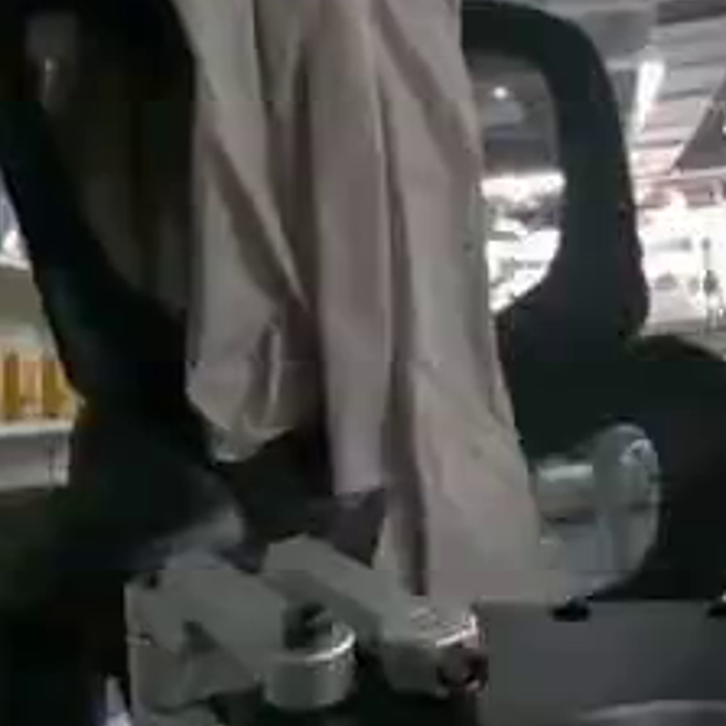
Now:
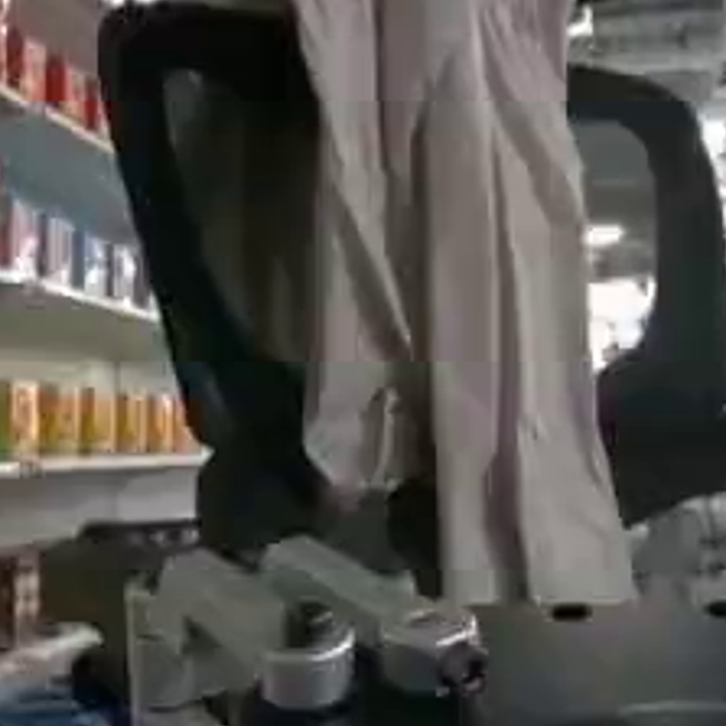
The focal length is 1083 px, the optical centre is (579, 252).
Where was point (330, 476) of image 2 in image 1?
[217, 426]
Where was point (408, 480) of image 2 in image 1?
[299, 427]
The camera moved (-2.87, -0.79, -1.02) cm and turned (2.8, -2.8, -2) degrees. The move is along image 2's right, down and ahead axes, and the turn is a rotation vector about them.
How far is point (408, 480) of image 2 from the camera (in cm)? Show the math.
Match in image 1: (299, 427)
Lens distortion: small
Corrected for the turn = (299, 427) rotated by (-2.8, 2.8, 2) degrees = (346, 470)
Parallax in x = 346 - 408 = -62 px
Pixels from centre = 346 - 579 = -233 px
Depth = (focal length * move right - pixels from centre * move ahead) / parallax = (1083 * (-2.87) - (-233) * (-1.02)) / (-62) = (-3108.21 - 237.66) / (-62) = -3345.87 / (-62) = 54.0 cm
